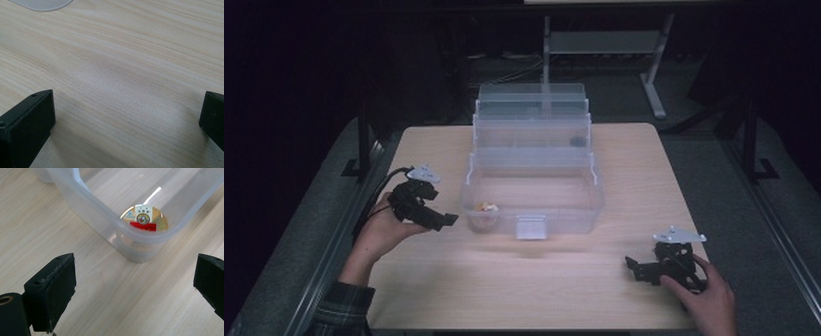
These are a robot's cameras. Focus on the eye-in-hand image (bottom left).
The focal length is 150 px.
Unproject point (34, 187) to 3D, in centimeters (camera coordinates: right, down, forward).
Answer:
(-13.3, -11.2, 27.0)

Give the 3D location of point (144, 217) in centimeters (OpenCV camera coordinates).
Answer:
(4.6, -4.8, 21.0)

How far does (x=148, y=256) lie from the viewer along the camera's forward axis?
21.8cm

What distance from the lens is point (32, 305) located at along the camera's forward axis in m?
0.067

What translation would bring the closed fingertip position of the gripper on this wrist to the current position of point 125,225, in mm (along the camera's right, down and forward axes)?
(-6, -30, 15)

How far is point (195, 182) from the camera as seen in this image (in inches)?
10.00

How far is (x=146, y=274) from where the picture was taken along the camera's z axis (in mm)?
210

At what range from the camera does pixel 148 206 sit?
21.4 cm

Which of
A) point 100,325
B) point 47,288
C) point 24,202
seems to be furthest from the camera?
point 24,202

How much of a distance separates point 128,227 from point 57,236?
146 mm

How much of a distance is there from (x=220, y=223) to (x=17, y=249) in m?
0.313

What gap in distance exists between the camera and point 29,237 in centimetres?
24.0

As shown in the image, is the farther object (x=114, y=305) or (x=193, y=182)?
(x=193, y=182)

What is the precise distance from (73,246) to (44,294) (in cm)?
16.9

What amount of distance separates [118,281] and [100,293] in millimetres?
29

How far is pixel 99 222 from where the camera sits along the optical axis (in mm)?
240

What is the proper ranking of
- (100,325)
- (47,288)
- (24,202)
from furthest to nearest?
1. (24,202)
2. (100,325)
3. (47,288)

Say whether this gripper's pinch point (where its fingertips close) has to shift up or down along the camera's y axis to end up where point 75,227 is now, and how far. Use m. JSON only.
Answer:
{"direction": "up", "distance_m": 0.045}

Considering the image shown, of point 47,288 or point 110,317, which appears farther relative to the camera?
point 110,317

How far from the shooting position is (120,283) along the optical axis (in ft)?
0.685

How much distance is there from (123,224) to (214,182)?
231 millimetres

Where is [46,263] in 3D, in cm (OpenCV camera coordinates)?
(-9.3, 1.7, 22.3)

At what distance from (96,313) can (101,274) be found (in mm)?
51

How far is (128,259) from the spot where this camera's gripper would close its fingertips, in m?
0.106

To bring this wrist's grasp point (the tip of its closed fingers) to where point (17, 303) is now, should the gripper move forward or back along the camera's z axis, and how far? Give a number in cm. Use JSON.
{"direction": "back", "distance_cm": 5.1}

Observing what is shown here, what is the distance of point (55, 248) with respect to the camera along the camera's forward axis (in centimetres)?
23.1

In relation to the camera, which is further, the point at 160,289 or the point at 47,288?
the point at 160,289
